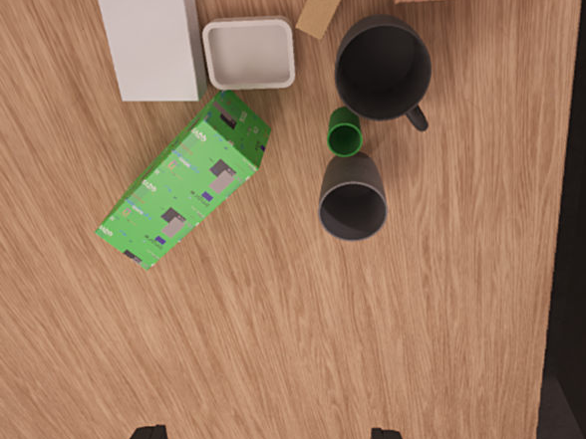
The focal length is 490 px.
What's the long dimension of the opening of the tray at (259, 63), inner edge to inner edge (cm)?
6.5cm
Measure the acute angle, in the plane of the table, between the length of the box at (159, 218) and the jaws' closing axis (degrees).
44°
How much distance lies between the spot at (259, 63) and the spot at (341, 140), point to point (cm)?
9.8cm
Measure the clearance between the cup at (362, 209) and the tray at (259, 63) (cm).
8.0cm
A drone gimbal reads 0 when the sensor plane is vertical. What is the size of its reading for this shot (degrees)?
58°
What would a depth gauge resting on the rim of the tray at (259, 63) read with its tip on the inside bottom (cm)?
1.3cm
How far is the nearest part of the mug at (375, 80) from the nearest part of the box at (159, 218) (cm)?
8.1cm
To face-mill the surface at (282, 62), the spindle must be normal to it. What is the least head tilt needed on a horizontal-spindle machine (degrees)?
90°
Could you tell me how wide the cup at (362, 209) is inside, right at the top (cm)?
5.7cm
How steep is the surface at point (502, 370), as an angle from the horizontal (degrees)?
0°
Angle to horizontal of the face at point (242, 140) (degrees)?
90°
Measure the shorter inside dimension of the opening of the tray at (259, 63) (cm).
4.6cm
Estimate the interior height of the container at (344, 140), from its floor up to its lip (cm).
4.0cm
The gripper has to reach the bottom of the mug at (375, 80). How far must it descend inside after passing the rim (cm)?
6.1cm
